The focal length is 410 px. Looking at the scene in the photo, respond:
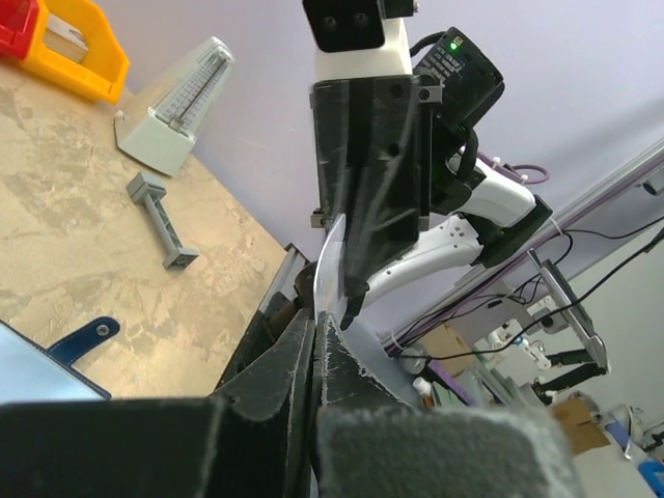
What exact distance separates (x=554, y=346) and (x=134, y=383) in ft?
4.866

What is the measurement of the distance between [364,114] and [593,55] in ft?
2.083

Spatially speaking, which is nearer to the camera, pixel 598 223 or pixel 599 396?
pixel 598 223

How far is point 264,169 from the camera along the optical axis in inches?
30.21

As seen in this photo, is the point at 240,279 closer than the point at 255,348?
No

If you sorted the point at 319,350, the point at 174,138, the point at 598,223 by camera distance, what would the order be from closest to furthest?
the point at 319,350 → the point at 174,138 → the point at 598,223

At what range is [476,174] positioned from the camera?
1.270 ft

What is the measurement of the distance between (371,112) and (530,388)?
1.520 metres

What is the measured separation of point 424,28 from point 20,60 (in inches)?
22.20

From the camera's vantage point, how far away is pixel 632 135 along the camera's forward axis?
694 millimetres

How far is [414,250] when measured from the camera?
53.1 centimetres

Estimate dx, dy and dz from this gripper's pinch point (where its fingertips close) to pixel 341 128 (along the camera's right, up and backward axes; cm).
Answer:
(1.0, 9.3, -7.6)

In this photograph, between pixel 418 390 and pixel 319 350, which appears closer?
pixel 319 350

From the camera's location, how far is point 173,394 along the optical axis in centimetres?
38.3

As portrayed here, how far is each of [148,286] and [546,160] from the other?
26.62 inches

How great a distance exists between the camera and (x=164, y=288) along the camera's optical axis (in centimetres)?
46.4

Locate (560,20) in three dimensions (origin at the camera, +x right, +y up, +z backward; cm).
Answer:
(35.1, 36.7, -63.2)

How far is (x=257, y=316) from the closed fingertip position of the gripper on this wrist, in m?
0.441

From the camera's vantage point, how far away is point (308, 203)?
2.591 ft

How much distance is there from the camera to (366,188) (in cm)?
21.7

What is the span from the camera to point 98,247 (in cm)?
42.5

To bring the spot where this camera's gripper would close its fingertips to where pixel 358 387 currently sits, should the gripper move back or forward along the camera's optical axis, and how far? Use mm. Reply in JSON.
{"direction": "back", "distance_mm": 69}

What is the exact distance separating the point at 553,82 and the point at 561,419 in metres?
2.583

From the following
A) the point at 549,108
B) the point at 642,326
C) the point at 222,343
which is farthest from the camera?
the point at 642,326

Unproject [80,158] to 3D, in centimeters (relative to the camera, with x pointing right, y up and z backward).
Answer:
(-31.8, 11.6, -49.2)

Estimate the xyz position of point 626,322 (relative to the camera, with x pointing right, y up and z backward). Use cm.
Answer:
(155.6, -37.7, -216.4)

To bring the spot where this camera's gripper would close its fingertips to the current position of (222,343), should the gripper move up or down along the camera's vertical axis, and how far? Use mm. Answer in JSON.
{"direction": "down", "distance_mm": 85}
